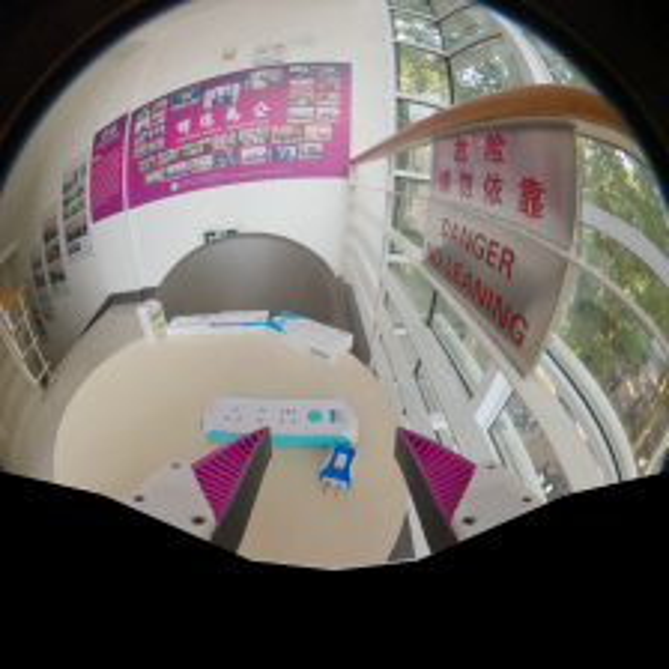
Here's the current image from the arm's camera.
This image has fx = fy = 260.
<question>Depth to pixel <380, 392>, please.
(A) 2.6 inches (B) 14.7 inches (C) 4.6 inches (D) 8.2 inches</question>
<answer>(B)</answer>
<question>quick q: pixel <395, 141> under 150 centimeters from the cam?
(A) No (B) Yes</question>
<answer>(B)</answer>
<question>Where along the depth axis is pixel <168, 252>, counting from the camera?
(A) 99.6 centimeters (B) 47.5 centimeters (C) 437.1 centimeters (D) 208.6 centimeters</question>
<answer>(D)</answer>
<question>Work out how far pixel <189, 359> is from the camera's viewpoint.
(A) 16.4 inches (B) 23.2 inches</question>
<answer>(A)</answer>
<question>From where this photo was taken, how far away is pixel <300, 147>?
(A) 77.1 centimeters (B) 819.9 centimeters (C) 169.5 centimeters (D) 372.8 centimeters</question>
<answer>(C)</answer>
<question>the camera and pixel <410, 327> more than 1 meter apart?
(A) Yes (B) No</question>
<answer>(B)</answer>
